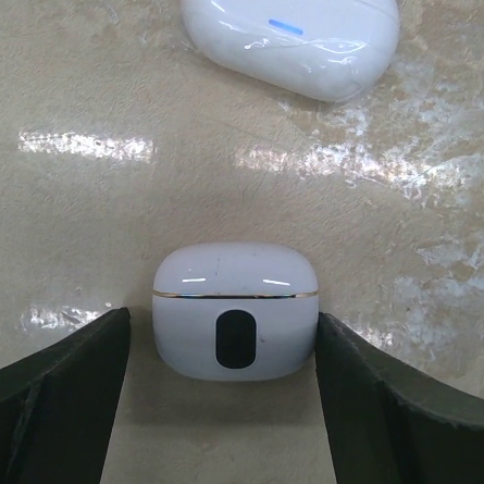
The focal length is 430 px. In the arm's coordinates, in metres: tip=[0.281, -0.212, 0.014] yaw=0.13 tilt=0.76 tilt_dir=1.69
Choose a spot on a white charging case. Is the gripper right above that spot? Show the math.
White charging case: pixel (320, 42)
Spot straight below the gripper: (220, 322)
Gap right in the picture ≈ 0.028 m
Gap up in the picture ≈ 0.086 m
Picture right, in the arm's axes = (cos(yaw), sin(yaw)) = (cos(0.13), sin(0.13)) = (0.992, 0.130)
Picture up, in the arm's axes = (-sin(yaw), cos(yaw)) = (-0.130, 0.992)
Move = gap right · picture right + gap up · picture up = 0.028 · (0.992, 0.130) + 0.086 · (-0.130, 0.992) = (0.017, 0.089) m
New position = tip + move = (0.281, -0.212) + (0.017, 0.089) = (0.298, -0.123) m
Distance to move = √(0.017² + 0.089²) = 0.091 m
Lined up (within 0.02 m)? 0.091 ≥ 0.02, so no
